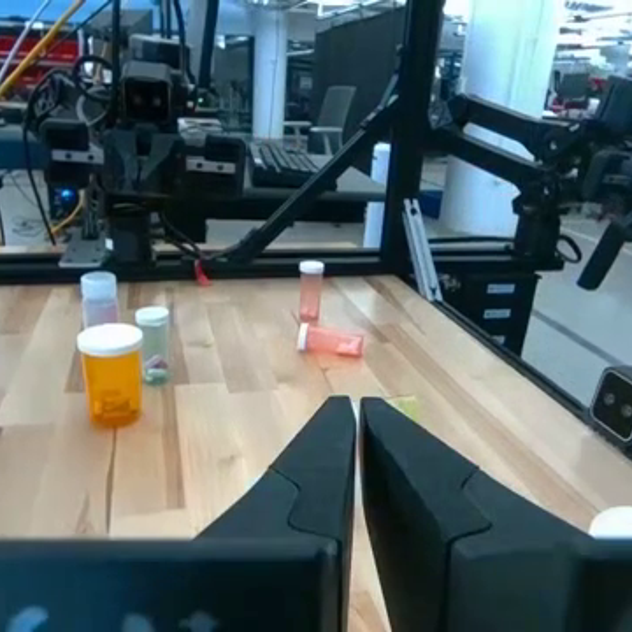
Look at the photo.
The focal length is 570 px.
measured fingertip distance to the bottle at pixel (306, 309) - 38 cm
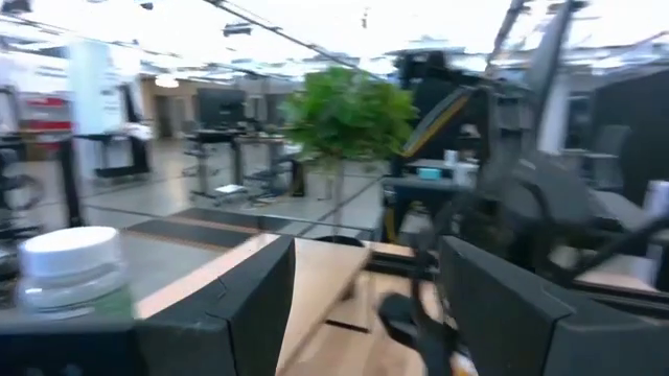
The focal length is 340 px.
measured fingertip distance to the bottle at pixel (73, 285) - 21 cm
